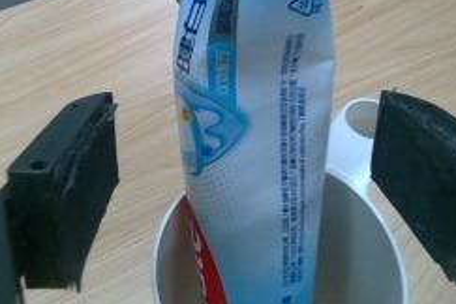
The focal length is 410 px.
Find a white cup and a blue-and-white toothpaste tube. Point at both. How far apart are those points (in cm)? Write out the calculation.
White cup: pixel (361, 276), depth ≈ 14.1 cm
Blue-and-white toothpaste tube: pixel (254, 59), depth ≈ 10.0 cm
Gap in the image plane ≈ 8.3 cm
Depth gap = 14.1 - 10.0 = 4.1 cm
Straight-line distance = √(gap in the image plane² + depth gap²) = √(8.3² + 4.1²) = 9.3 cm
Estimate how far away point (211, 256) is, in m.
0.127
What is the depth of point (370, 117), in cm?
16.0
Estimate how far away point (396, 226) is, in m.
0.228
